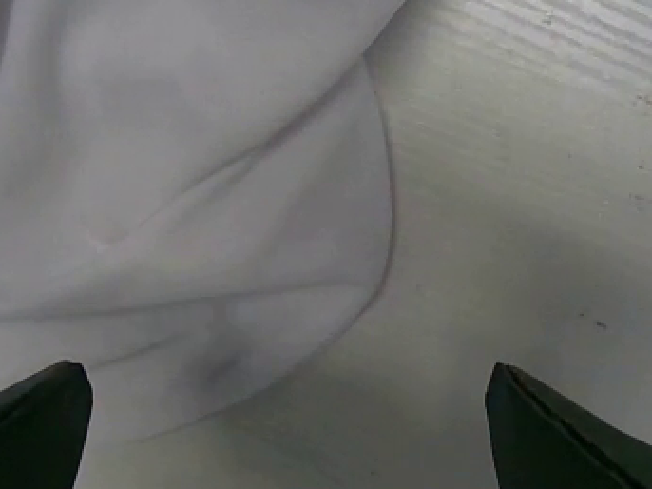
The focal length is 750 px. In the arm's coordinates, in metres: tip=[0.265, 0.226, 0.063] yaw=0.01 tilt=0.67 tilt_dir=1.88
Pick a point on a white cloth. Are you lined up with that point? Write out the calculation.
White cloth: at (44, 107)
Going straight down, the gripper lands at: (334, 322)
Gap right in the image ≈ -0.054 m
Gap up in the image ≈ 0.054 m
Image right, in the arm's axes = (cos(yaw), sin(yaw)) = (cos(0.01), sin(0.01)) = (1.000, 0.010)
Image up, in the arm's axes = (-sin(yaw), cos(yaw)) = (-0.010, 1.000)
Move = gap right × image right + gap up × image up = -0.054 × (1.000, 0.010) + 0.054 × (-0.010, 1.000) = (-0.055, 0.053) m
New position = tip + move = (0.265, 0.226) + (-0.055, 0.053) = (0.210, 0.279) m
Length of the move = √((-0.055)² + 0.053²) = 0.076 m
Lined up (within 0.02 m)? 0.076 ≥ 0.02, so no
